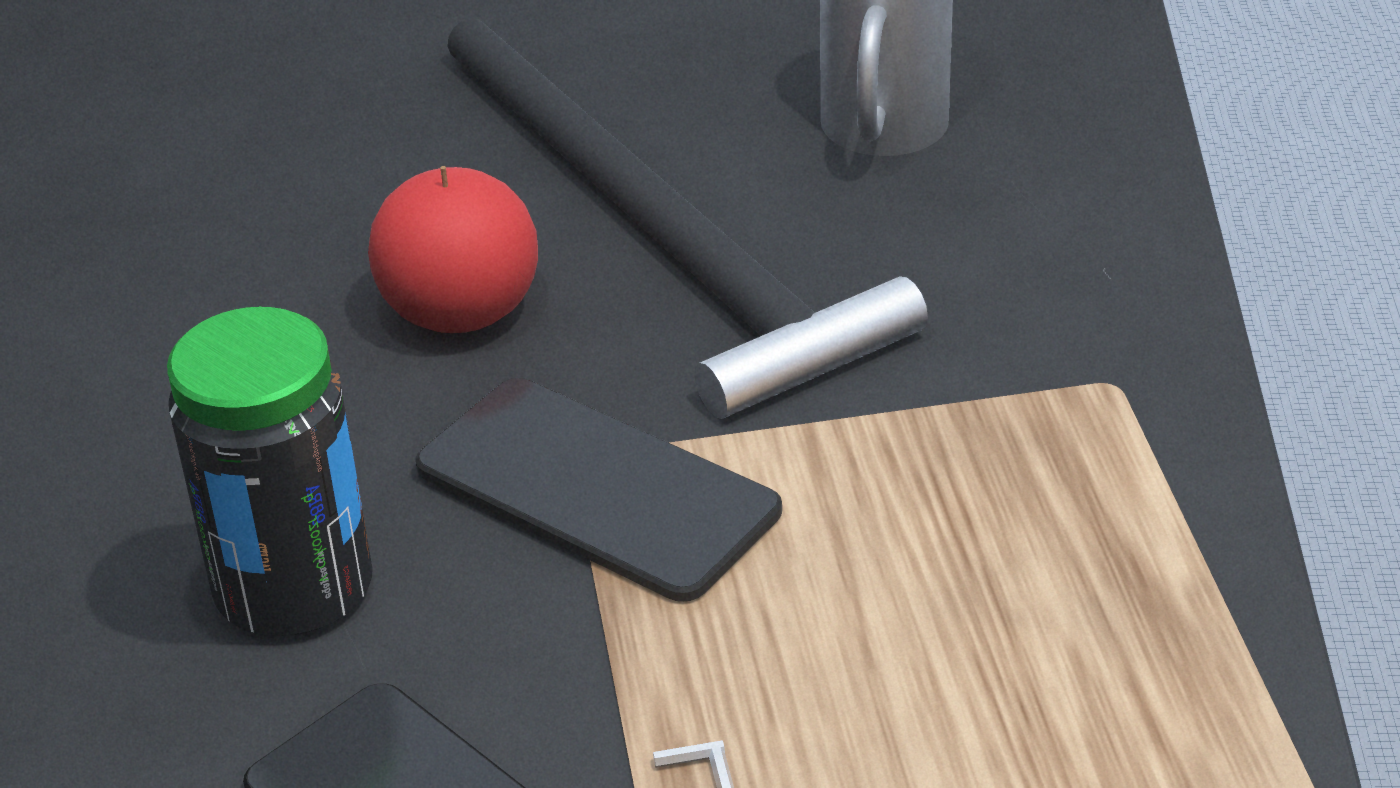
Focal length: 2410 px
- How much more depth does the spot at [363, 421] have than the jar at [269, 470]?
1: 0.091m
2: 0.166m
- 2
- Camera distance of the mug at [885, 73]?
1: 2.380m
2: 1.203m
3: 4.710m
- 2
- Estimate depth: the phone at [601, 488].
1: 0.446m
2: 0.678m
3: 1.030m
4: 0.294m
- 3
